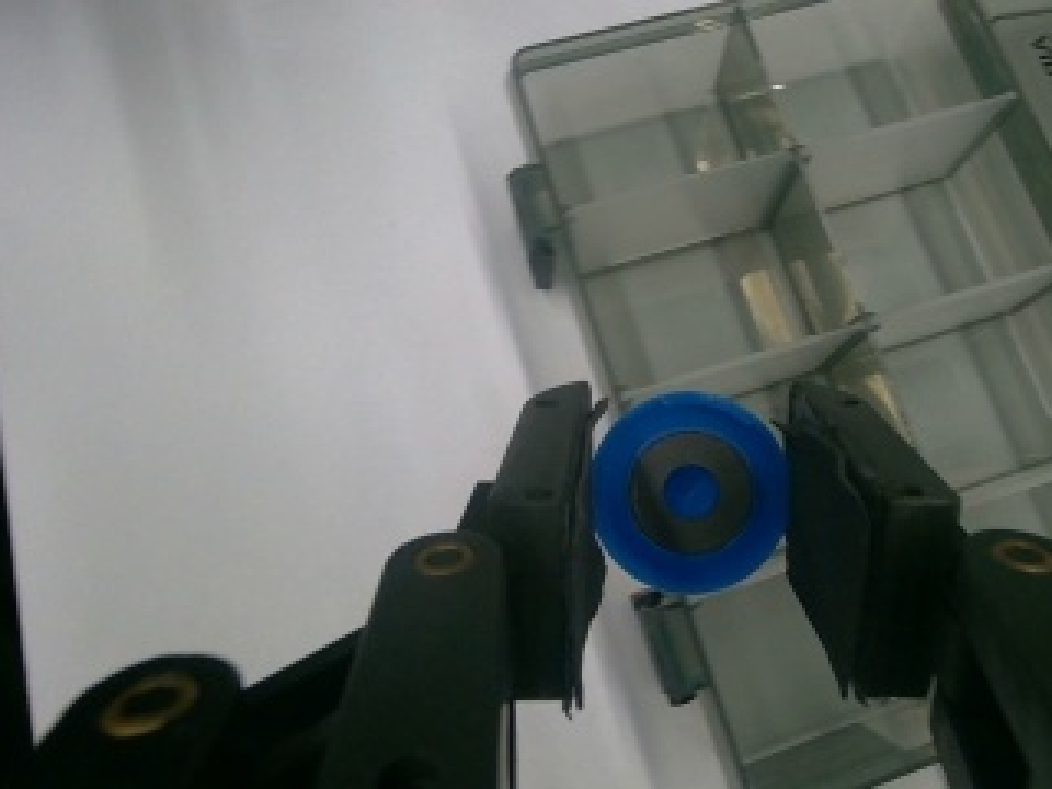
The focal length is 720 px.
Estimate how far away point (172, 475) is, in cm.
20.0
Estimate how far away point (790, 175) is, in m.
0.192
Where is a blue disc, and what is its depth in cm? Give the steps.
Location: (682, 412)
Endpoints: (690, 392), (690, 593)
Size in the image = 593 − 392 = 201 px
Actual size ≈ 2.5 cm
Distance = focal length × actual size / size in the image = 720 × 2.5 / 201 = 9.0 cm
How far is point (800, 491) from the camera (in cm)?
8.5
